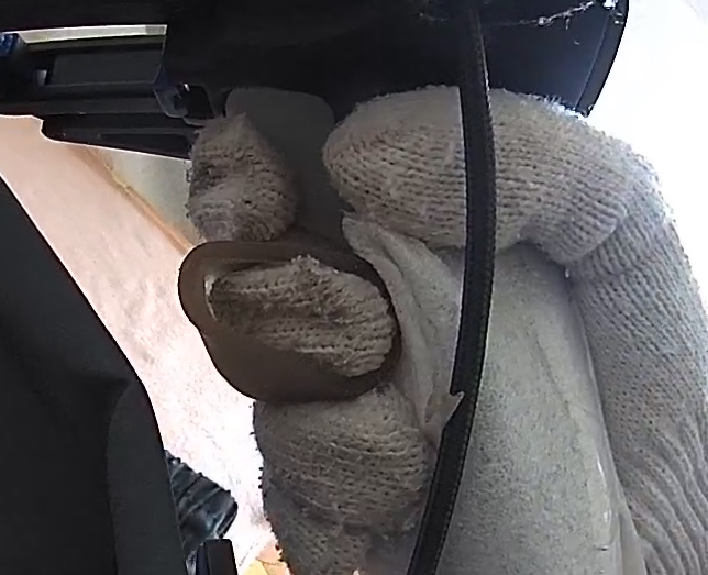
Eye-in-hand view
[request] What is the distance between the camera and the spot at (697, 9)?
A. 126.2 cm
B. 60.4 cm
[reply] A. 126.2 cm
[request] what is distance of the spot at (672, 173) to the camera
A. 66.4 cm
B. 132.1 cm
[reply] B. 132.1 cm
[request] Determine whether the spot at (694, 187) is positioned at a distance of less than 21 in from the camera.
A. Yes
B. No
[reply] B. No
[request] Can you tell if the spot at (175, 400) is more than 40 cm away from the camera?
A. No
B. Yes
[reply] A. No
